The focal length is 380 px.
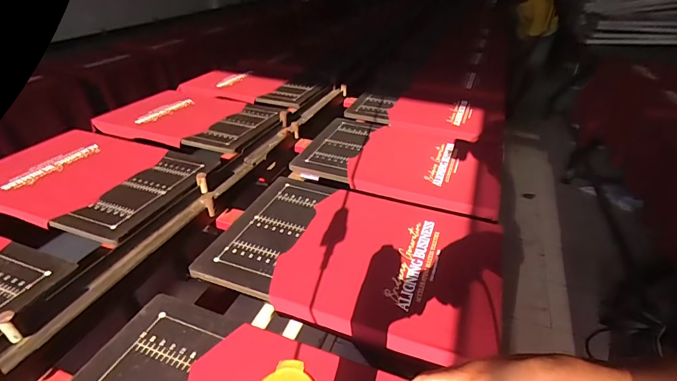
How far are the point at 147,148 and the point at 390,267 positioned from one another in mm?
918

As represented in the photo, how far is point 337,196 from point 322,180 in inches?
5.72

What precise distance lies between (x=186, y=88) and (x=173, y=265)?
859mm

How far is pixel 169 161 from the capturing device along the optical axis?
3.928ft

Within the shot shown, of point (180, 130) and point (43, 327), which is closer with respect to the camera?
point (43, 327)

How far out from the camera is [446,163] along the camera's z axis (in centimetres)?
123.9

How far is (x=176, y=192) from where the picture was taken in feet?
3.352

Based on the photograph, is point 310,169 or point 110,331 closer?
point 310,169

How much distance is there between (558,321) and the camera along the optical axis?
1961mm

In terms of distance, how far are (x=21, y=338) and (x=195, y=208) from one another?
0.411m

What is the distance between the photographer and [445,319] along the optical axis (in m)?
0.684

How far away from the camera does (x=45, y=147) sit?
132.3 centimetres

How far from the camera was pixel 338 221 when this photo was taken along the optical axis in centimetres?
93.9

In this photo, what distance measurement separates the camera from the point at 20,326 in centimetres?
63.6

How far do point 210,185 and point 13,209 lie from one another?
1.594 feet

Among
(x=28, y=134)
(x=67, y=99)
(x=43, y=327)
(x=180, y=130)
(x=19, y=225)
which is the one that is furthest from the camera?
(x=67, y=99)

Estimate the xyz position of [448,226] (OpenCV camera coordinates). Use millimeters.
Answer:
(270, 89, 944)

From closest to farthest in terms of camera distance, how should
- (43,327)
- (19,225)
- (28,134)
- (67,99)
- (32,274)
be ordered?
(43,327), (32,274), (19,225), (28,134), (67,99)

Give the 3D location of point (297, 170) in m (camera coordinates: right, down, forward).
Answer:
(-0.126, -0.061, 1.197)

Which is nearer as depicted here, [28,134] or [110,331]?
[110,331]

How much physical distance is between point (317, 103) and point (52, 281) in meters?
1.229

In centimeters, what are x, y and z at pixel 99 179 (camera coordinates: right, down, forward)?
(-70.4, -3.2, 113.6)

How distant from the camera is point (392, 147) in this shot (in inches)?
53.04
